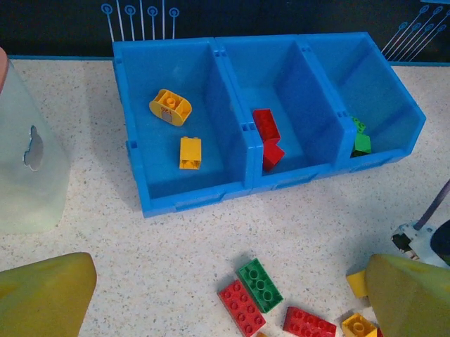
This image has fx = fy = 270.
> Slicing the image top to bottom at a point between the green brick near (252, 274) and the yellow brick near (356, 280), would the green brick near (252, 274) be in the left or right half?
left
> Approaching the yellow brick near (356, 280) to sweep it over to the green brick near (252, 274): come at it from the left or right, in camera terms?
right
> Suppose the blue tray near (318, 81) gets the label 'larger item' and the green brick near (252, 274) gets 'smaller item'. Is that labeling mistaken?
no
